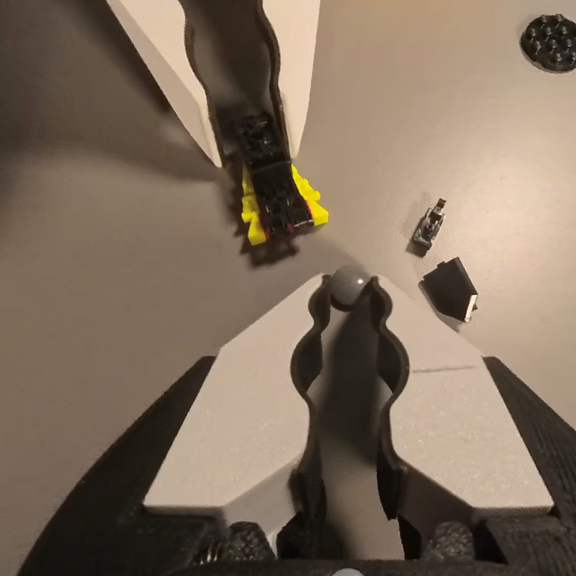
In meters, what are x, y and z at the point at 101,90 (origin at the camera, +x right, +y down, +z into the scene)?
(-0.077, -0.084, 0.197)

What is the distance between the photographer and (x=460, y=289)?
13.9cm

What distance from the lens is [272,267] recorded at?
0.527 feet

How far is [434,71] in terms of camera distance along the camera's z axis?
0.19m

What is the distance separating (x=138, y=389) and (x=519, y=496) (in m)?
0.13

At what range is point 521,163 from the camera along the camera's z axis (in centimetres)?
16.8

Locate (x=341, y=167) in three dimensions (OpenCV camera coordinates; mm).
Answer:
(25, -50, 174)

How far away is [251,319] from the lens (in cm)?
15.4

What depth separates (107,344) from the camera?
0.16 metres

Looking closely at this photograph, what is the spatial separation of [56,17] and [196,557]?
0.24 metres

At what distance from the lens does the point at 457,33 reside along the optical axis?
0.641 feet

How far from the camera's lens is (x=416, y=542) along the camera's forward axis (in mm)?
121

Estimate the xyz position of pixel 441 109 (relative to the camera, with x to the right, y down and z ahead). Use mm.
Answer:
(72, -81, 181)

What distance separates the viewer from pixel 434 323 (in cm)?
10.2
